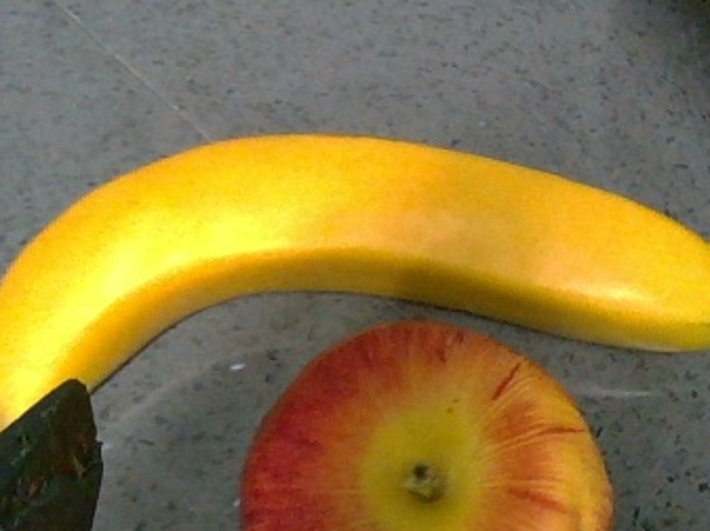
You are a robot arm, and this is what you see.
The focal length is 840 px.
| range to the banana at 357,234 from gripper tips | 101 millimeters |
| EE-frame delta to the apple at 428,510 | right: 4 millimeters, then down: 43 millimeters, then forward: 18 millimeters |
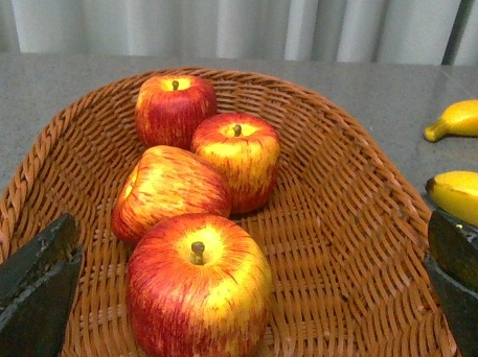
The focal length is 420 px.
| range to the glossy red apples at 197,291 from gripper tips | 88 millimeters |
